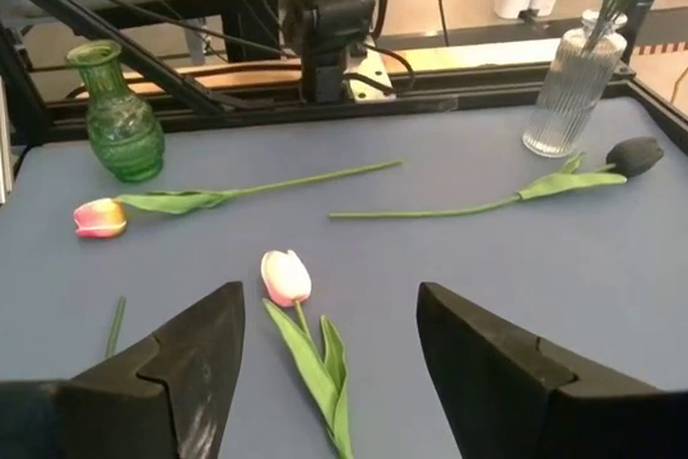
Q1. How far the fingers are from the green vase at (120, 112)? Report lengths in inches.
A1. 14.4 in

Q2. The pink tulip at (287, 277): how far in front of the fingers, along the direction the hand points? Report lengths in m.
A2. 0.192 m

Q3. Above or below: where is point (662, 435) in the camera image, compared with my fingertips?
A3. below

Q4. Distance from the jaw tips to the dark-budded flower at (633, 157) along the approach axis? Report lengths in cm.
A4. 29.4 cm

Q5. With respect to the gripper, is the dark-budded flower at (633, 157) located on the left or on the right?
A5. right

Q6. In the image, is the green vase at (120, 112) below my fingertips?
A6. no

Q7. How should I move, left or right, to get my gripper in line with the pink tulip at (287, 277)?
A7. left

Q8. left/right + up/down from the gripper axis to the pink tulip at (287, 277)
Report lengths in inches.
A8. 0.7 in left, then 3.6 in down

